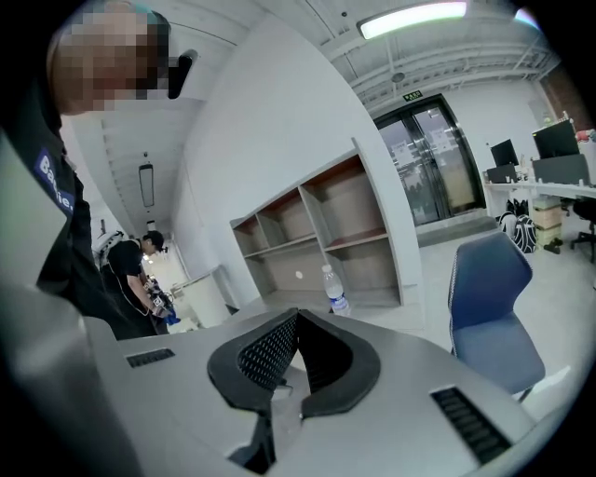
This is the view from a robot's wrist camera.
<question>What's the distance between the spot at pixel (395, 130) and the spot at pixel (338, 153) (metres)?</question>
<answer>It comes to 2.968 m.</answer>
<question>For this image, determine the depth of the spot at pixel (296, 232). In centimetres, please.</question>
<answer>Roughly 74.9 cm.</answer>
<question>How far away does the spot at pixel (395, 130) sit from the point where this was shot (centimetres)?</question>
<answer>Around 207.0 cm.</answer>
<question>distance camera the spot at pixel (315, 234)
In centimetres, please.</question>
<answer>About 55.1 cm from the camera.</answer>
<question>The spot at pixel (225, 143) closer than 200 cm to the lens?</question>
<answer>Yes.</answer>
